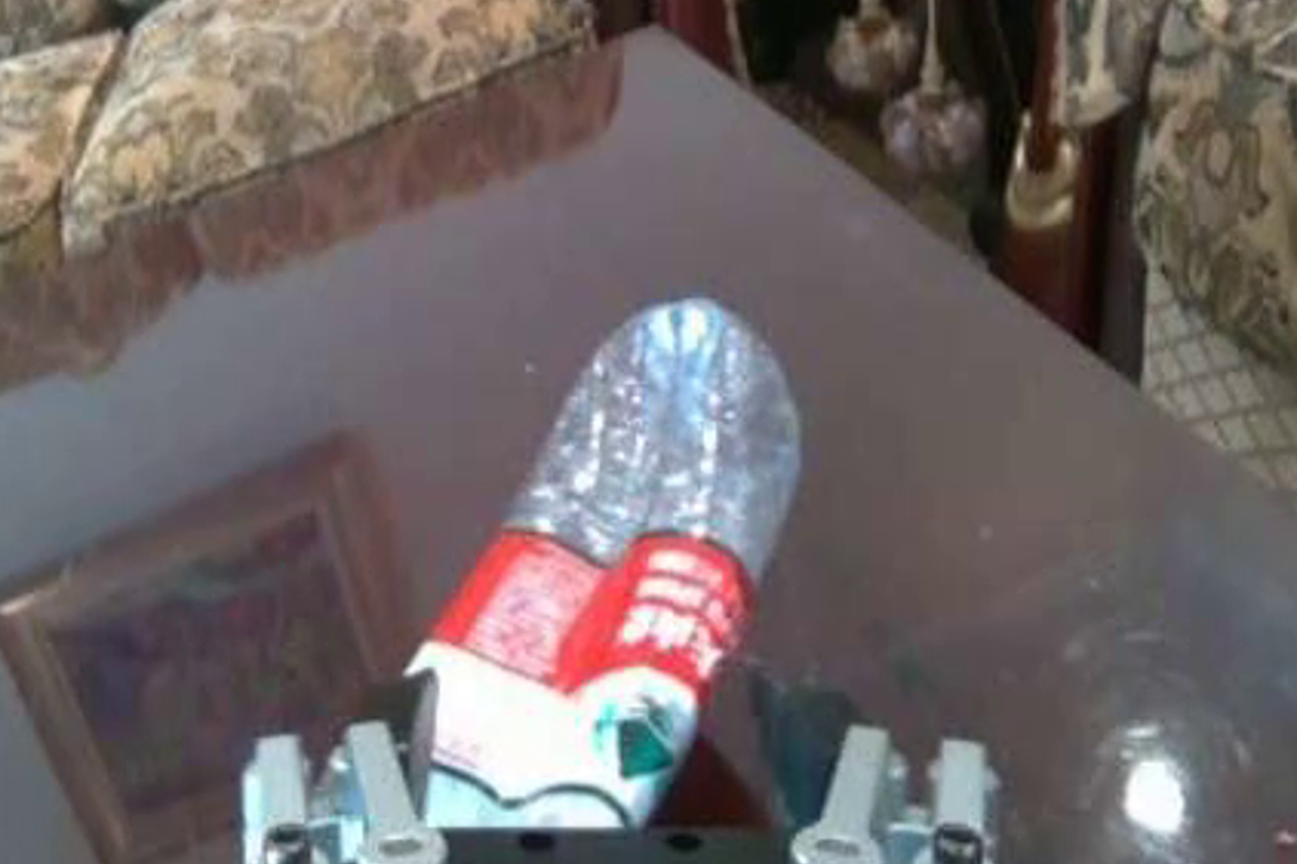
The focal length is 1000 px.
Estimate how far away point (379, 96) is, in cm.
92.3
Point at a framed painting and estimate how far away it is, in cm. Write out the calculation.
Pixel: (222, 625)
Endpoints: (40, 740), (400, 580)
Span in pixels = √((400 - 40)² + (740 - 580)²) = 394 px
True span ≈ 11.5 cm
Distance from the camera = focal length × true span / span in pixels = 1000 × 11.5 / 394 = 29.2 cm
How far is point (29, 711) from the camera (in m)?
0.316
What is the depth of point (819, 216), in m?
0.405
